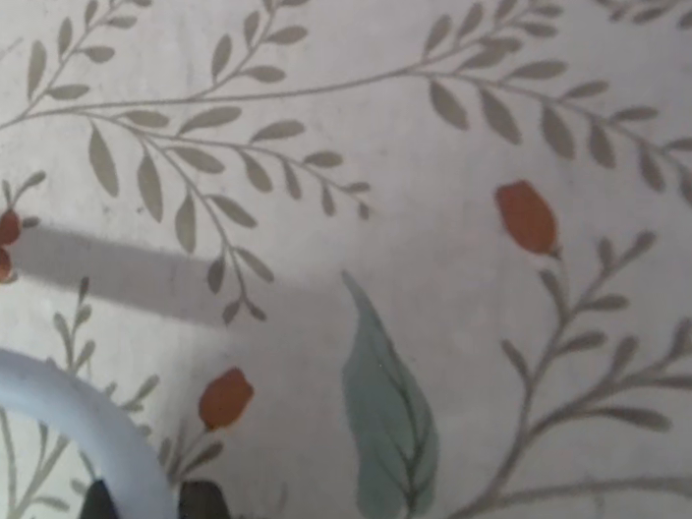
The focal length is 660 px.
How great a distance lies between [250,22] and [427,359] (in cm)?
5.4

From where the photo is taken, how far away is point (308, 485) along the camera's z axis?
10.8 centimetres

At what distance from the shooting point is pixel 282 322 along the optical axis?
10.6 centimetres

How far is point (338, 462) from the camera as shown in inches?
4.24

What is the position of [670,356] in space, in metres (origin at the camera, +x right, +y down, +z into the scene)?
(0.040, 0.010, 0.105)

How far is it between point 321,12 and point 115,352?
0.201ft

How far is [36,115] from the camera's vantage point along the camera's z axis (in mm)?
104

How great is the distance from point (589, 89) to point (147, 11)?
6.6cm

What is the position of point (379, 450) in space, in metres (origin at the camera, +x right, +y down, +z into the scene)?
(0.003, 0.025, 0.107)

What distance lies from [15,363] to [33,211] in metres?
0.024

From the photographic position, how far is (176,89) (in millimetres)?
103

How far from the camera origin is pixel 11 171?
0.105 m

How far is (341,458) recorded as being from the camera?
0.108 m

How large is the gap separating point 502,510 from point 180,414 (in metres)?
0.047

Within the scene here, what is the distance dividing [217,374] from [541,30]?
67mm

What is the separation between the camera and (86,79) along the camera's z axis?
103 mm

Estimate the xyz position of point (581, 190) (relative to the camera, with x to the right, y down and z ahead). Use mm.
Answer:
(30, -10, 103)

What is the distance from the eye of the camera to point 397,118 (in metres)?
0.102
